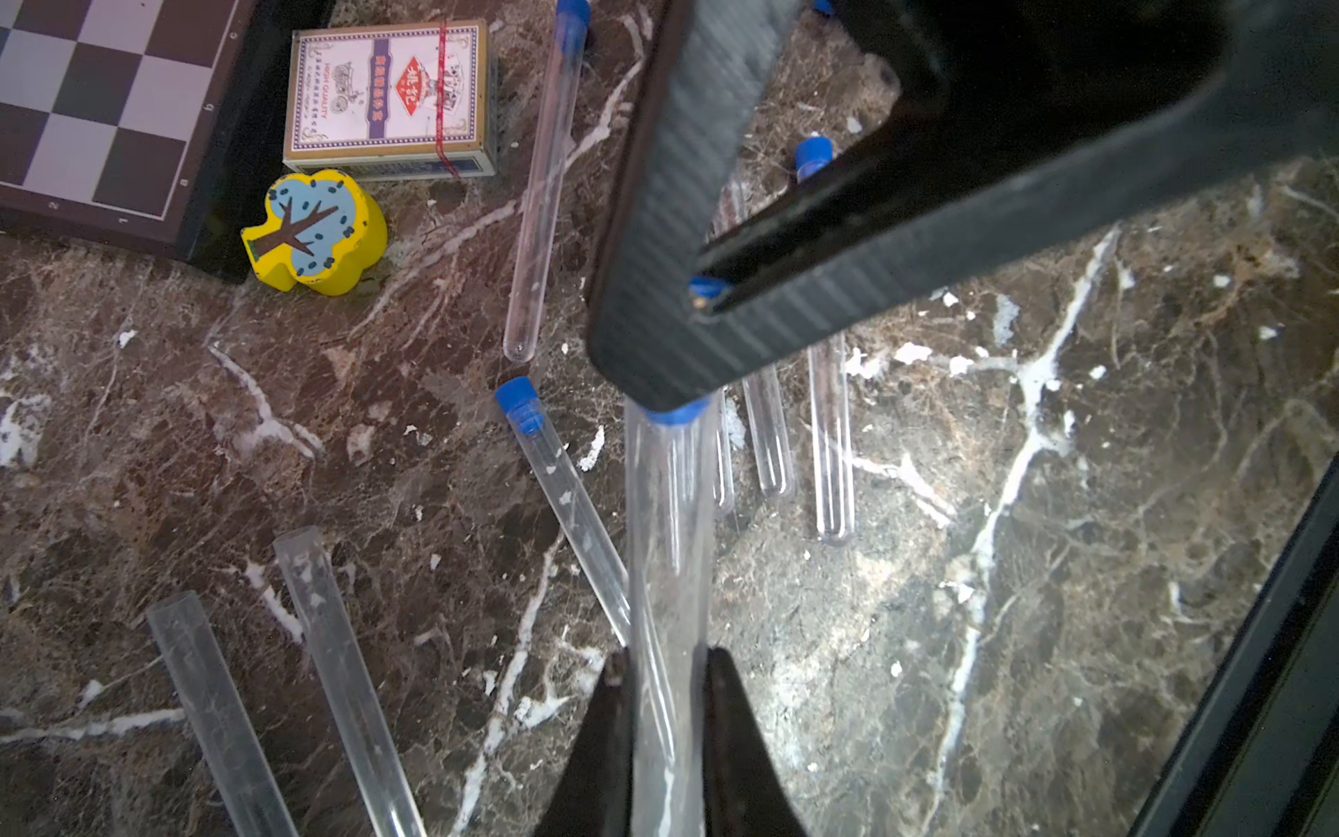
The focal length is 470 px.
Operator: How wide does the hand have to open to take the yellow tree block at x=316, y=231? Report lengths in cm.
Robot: 5.7
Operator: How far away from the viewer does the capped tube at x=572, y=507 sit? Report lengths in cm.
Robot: 19.0
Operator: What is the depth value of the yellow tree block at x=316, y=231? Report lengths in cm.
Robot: 20.3
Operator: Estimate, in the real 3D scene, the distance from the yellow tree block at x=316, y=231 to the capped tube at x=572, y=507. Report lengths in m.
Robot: 0.158
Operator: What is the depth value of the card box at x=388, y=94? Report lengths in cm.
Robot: 20.6
